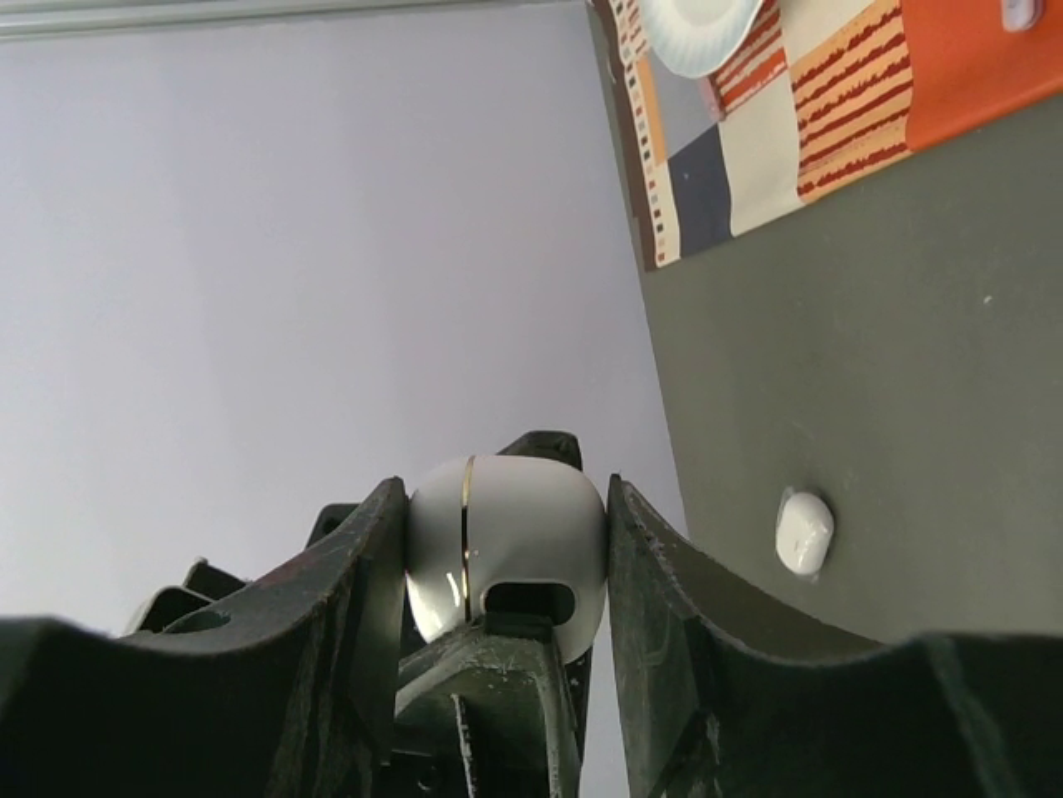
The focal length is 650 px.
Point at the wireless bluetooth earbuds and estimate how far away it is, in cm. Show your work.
Position in the image: (803, 532)
Endpoints: (775, 527), (830, 541)
Apparent span = √((830 − 775)² + (541 − 527)²) = 57 px
Physical span ≈ 4.0 cm
Distance from the camera = focal length × physical span / apparent span = 650 × 4.0 / 57 = 45.6 cm
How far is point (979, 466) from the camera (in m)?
0.34
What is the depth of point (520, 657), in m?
0.13
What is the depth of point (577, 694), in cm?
18.1
